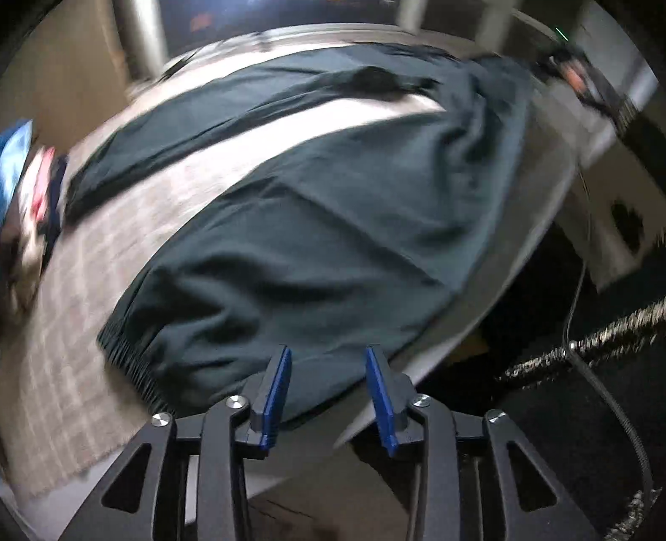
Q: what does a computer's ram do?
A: holds data that's in use for quick access
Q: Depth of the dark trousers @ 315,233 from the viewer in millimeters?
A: Roughly 206 millimetres from the viewpoint.
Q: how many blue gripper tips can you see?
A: two
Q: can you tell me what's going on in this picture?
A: a robot gripper is pointed at a pair of dark trousers spread out on a checked surface, with some other fabric off to the left and a cable on the right.
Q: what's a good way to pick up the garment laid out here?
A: pinch an edge and lift gently
